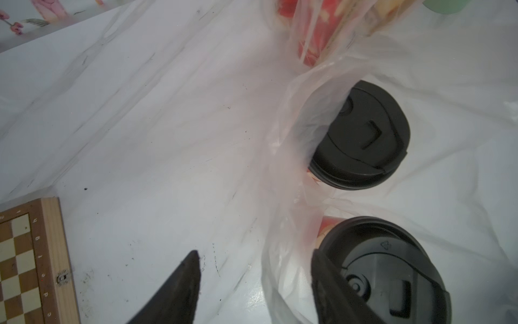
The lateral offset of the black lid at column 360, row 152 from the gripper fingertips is 0.08m right.
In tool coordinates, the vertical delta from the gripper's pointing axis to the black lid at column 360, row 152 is 0.03m up.
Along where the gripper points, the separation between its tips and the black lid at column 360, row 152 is 0.06m.
